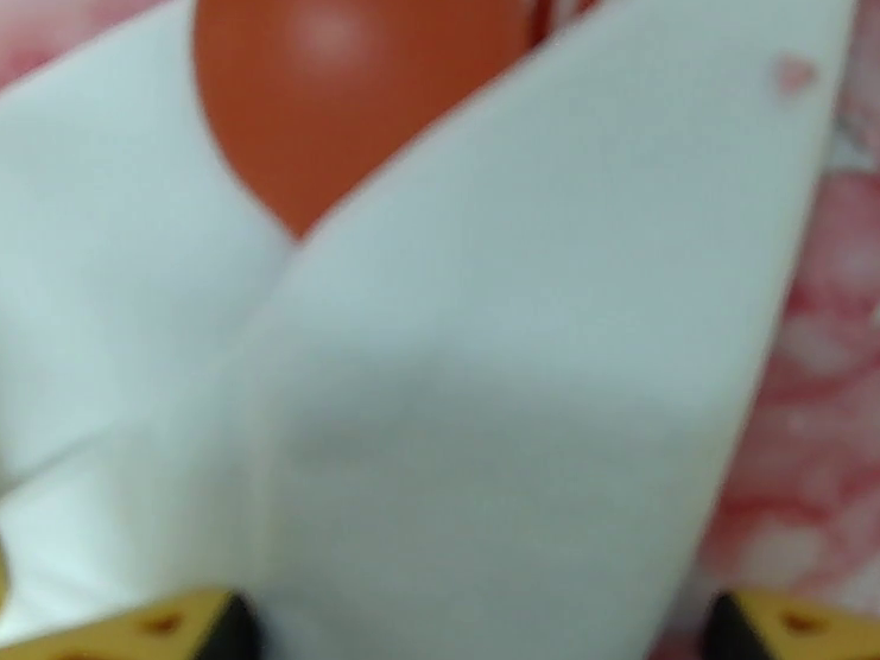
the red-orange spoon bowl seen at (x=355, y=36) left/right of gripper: left
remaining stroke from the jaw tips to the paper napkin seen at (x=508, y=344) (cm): 0.9
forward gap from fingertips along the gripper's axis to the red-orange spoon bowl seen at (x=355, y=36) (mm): 16
